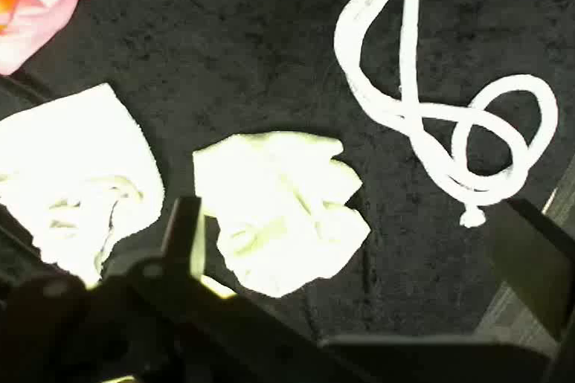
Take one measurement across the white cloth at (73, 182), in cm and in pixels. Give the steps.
True size ≈ 16.0 cm
Edge pixels: (5, 118), (129, 235)
Size in pixels = √((129 − 5)² + (235 − 118)²) = 170 px
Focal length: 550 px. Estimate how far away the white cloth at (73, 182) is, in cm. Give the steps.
Depth = focal length × true size / size in pixels = 550 × 16.0 / 170 = 51.8 cm
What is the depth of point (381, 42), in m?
0.499
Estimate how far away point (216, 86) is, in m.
0.511
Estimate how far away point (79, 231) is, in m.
0.491
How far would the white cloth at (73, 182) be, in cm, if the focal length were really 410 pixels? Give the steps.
Depth = focal length × true size / size in pixels = 410 × 16.0 / 170 = 38.6 cm
